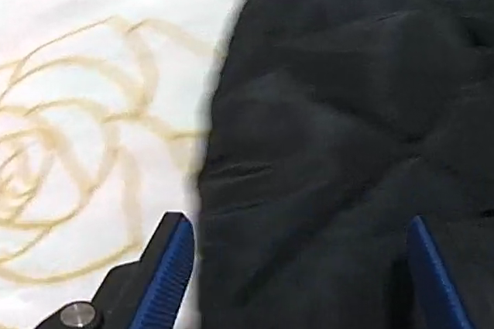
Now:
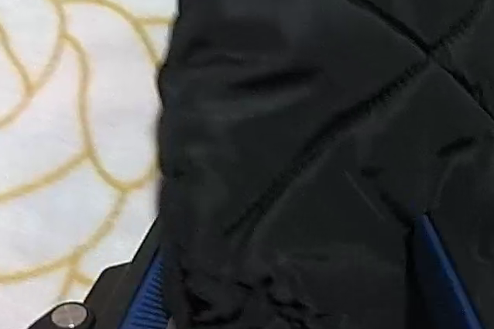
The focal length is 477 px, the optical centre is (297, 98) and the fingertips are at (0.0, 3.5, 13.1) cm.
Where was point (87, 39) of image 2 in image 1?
[132, 150]
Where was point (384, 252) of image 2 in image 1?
[369, 315]
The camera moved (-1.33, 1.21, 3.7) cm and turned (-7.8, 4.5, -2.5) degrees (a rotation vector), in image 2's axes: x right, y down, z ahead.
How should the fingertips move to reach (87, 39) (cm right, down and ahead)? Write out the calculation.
Same point in image 1: (132, 150)
Lens distortion: too large to triangulate
Depth by eye: about 14.4 cm
Right of the camera: about -6.8 cm
Down from the camera: about -1.9 cm
Offset = (right, down, depth) - fingertips = (-6.8, -1.9, 14.4) - (0.0, 3.5, 13.1) = (-6.8, -5.4, 1.3) cm
Between the fingers? no
